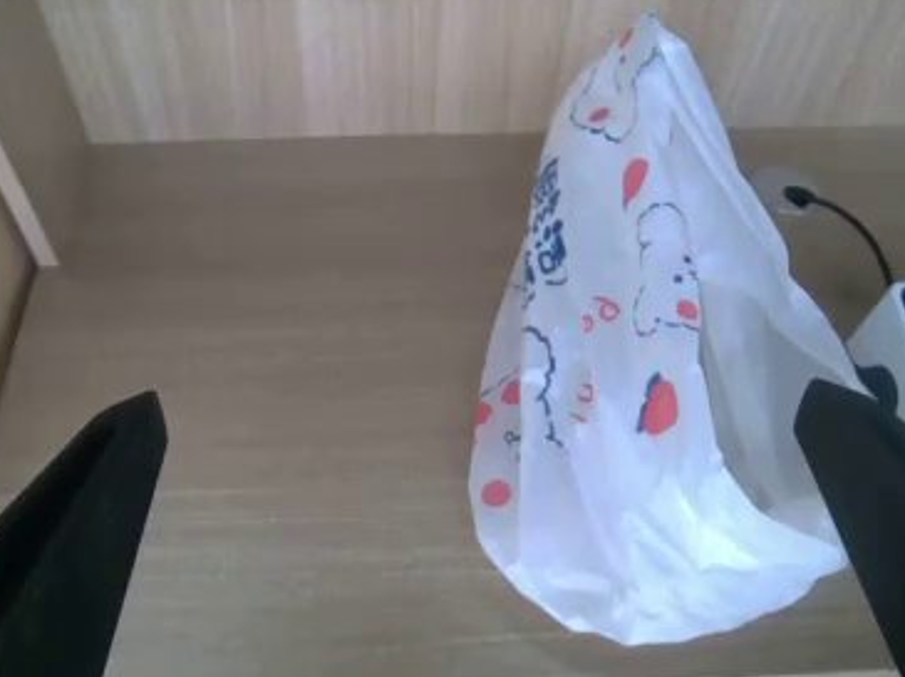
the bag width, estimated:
21.4 cm
